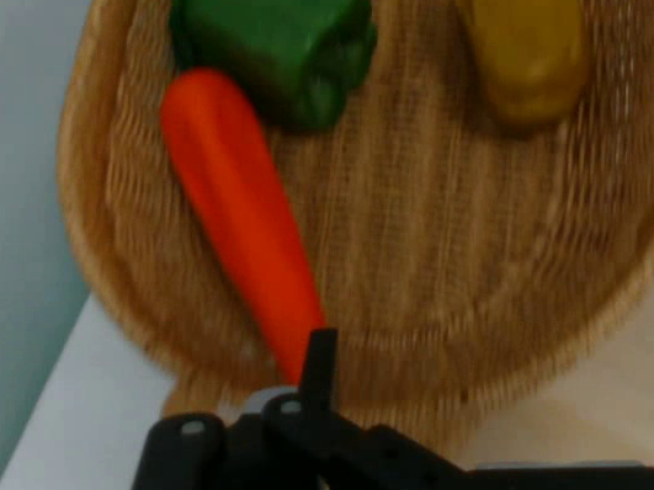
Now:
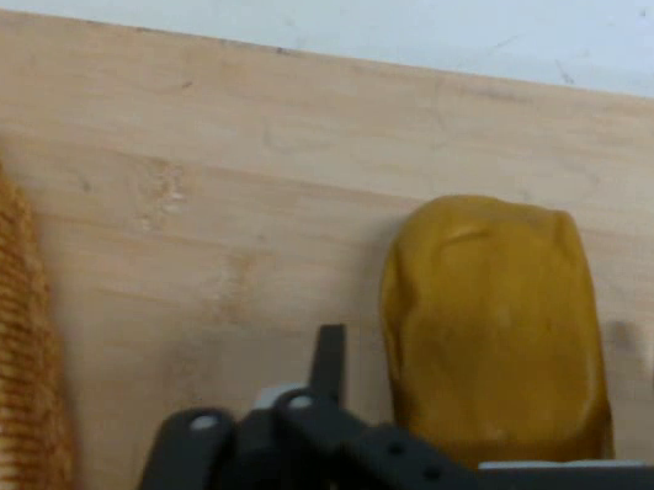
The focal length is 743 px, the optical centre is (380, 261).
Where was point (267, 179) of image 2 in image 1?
out of view
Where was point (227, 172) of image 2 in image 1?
out of view
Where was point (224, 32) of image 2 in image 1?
out of view
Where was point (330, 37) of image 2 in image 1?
out of view
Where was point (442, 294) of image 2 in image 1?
out of view
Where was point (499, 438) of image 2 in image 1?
out of view
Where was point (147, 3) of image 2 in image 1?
out of view
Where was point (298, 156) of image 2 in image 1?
out of view
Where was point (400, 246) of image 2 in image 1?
out of view
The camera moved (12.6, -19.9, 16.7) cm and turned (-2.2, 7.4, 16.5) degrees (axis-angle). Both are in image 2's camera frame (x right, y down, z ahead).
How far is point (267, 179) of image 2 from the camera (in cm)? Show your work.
Same point in image 1: out of view, so can't triangulate
Depth ≈ 24.0 cm
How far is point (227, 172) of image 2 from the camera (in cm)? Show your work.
Same point in image 1: out of view, so can't triangulate
Depth ≈ 24.1 cm
